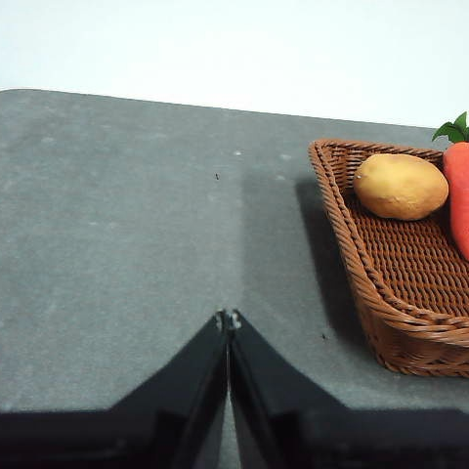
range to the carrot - 43.2 cm
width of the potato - 8.6 cm
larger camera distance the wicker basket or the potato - the potato
